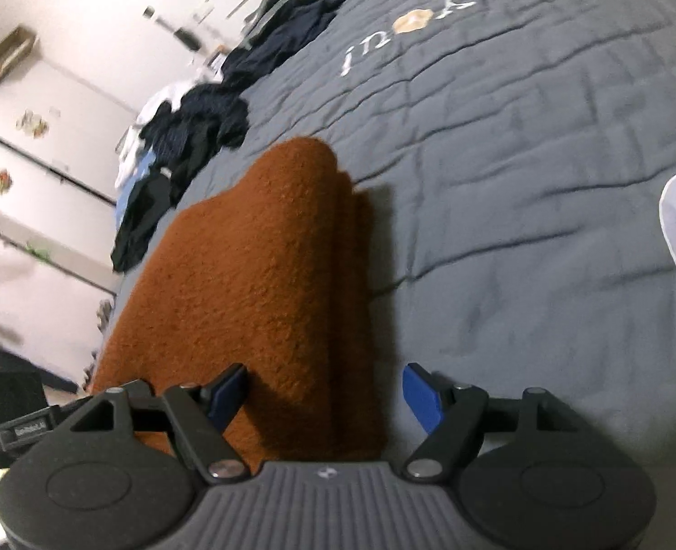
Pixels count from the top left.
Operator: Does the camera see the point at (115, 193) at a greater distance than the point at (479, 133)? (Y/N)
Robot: Y
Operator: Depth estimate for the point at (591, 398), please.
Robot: 0.106m
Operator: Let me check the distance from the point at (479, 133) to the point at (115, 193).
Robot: 2.208m
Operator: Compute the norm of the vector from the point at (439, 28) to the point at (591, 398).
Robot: 0.367m
